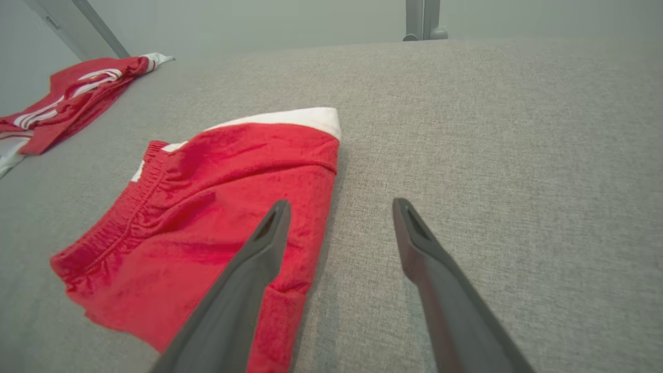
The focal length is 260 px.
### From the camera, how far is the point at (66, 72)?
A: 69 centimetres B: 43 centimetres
B

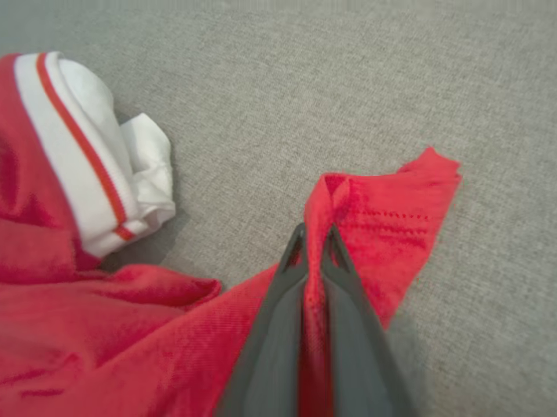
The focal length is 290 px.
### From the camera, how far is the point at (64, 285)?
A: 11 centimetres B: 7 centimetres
A

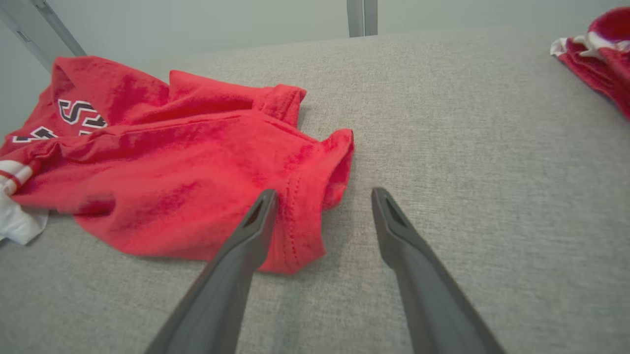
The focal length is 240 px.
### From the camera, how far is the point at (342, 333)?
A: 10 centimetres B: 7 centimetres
A

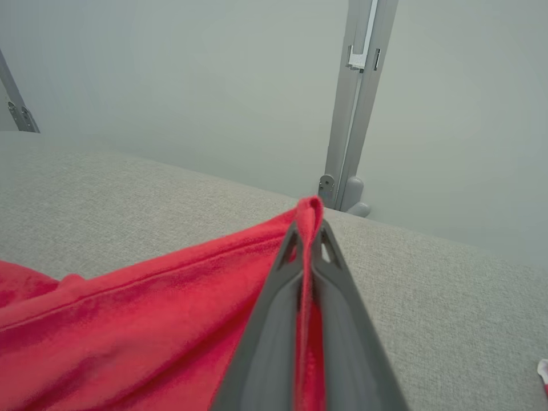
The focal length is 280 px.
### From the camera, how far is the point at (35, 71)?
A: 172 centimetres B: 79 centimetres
B

